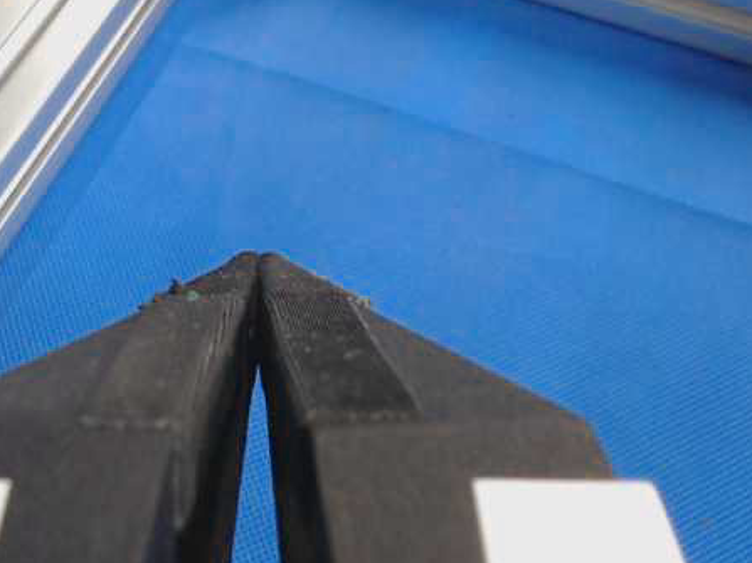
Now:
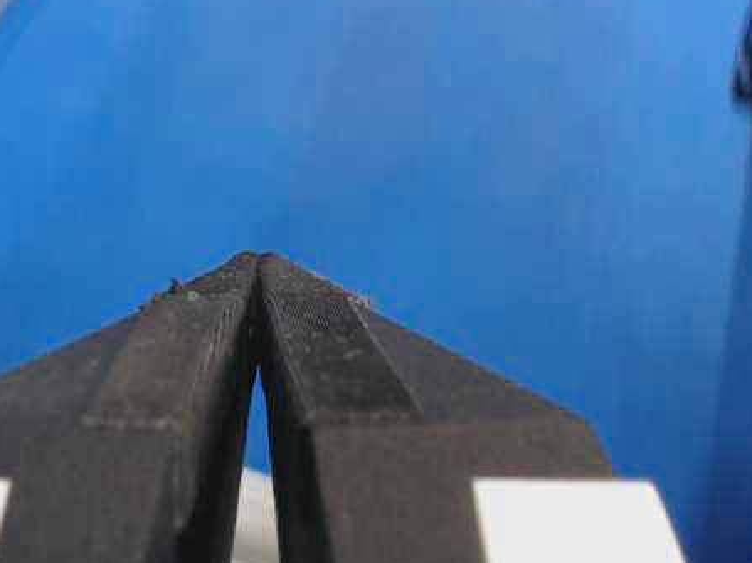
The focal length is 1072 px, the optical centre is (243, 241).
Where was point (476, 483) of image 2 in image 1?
on the gripper
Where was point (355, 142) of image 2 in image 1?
hidden
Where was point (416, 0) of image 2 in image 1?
[485, 317]
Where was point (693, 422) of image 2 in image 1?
out of view
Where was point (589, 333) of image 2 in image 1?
out of view
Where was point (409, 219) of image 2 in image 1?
out of view
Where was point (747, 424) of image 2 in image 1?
out of view
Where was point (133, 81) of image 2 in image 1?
hidden
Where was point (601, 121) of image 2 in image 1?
[728, 517]
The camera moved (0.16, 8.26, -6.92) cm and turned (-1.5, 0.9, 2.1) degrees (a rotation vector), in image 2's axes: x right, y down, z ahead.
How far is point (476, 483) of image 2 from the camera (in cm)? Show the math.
Same point in image 1: it moves with the camera, so can't triangulate
Depth ≈ 7.0 cm
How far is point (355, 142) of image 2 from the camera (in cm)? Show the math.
Same point in image 1: hidden, so can't triangulate
Depth ≈ 29.1 cm
